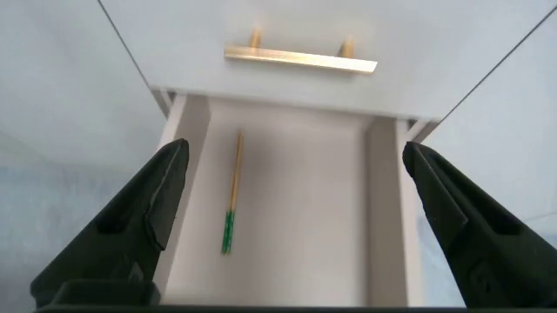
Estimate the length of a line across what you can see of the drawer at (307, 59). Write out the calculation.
Physical size: about 39.4 cm
Edge pixels: (135, 59), (500, 59)
Size in the image = 500 - 135 = 365 px
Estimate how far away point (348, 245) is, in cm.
49.1
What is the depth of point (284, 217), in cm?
51.1
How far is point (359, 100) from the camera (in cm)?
36.2
